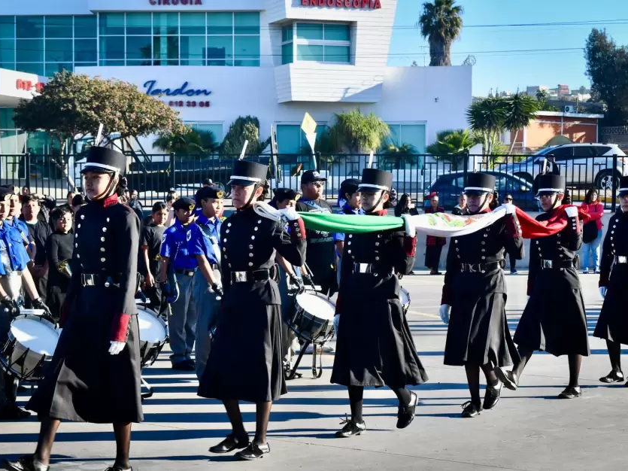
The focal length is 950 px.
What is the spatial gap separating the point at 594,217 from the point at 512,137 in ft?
143

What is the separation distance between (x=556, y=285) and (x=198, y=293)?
3346 millimetres

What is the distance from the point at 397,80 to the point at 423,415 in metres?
38.9

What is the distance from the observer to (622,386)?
9114 millimetres

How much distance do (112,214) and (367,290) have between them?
7.22 ft

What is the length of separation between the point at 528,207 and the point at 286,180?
232 inches

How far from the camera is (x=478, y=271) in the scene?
26.0 ft

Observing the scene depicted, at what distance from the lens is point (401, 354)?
7.27 meters

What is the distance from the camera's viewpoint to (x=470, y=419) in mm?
7774

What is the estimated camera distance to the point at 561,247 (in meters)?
8.78

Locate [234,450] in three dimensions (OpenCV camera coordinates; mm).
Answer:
(-568, 1531, 6758)

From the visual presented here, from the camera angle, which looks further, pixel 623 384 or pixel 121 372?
pixel 623 384

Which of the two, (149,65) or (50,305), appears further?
(149,65)

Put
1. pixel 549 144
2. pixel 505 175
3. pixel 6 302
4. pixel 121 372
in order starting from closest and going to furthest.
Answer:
pixel 121 372 < pixel 6 302 < pixel 505 175 < pixel 549 144

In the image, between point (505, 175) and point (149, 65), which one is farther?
point (149, 65)

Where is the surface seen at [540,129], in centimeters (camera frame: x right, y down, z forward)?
(1554, -731, 6523)

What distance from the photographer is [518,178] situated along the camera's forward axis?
848 inches

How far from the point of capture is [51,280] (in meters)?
10.0

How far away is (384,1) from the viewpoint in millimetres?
44555

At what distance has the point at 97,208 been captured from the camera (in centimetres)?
609

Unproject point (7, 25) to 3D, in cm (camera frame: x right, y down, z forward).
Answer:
(-1488, -1016, 4590)

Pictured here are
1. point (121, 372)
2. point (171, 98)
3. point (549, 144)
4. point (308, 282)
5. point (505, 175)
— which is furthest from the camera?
point (549, 144)

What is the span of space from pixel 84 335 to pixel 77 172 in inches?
759
